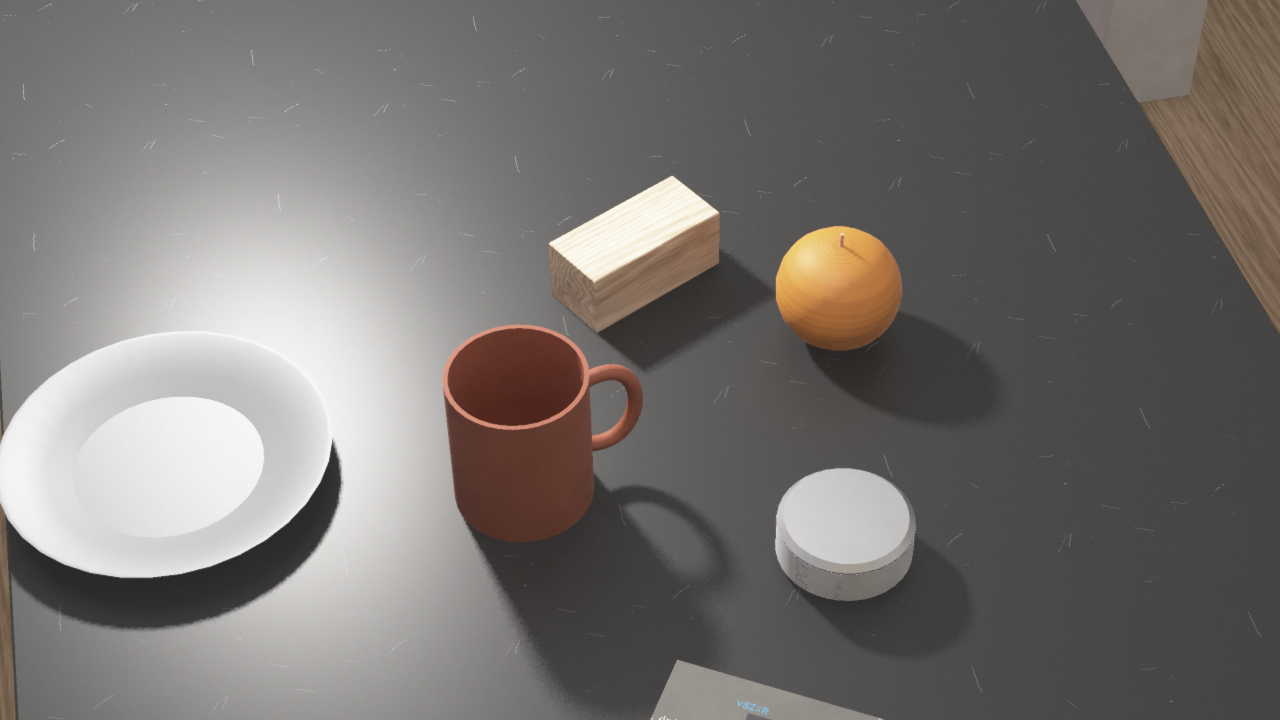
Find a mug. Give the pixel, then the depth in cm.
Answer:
(530, 460), 139.5 cm

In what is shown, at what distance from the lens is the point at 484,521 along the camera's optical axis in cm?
144.3

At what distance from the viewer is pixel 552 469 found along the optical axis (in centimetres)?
140.7

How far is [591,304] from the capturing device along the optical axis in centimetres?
156.2

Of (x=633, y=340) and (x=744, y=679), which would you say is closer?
(x=744, y=679)

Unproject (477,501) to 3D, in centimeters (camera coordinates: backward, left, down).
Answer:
(-143.3, 10.1, 8.8)

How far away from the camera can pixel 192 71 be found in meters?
1.787

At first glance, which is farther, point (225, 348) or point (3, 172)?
point (3, 172)

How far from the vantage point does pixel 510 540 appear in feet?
4.747

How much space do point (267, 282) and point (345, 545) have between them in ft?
0.830

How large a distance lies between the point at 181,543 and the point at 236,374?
145 mm

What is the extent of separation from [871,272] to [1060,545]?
21.8 cm

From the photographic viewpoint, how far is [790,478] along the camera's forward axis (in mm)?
1481

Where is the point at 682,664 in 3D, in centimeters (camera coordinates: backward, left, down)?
(-131.5, -2.4, 17.3)

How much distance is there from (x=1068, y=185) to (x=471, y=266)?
0.437 meters

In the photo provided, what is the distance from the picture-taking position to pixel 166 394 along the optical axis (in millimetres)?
1535

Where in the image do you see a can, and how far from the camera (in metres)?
(845, 534), 1.402 metres

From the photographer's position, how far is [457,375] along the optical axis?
1.430 meters

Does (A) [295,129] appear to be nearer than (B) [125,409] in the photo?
No
